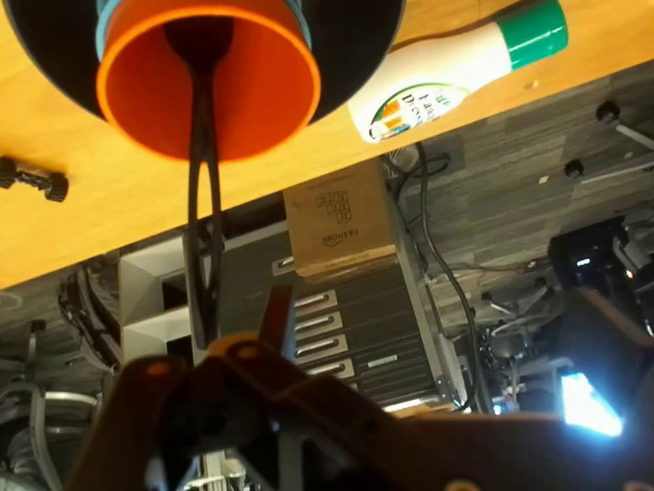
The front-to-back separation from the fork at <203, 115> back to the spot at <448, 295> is 2517 millimeters.
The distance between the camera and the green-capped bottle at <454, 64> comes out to 335 millimeters.
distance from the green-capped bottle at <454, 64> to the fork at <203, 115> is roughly 202 millimeters
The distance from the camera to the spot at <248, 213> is 1611 millimeters.
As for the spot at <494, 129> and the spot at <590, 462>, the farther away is the spot at <494, 129>.
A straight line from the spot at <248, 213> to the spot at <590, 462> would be 1563 millimeters long.
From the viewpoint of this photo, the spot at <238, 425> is 116 millimeters away.
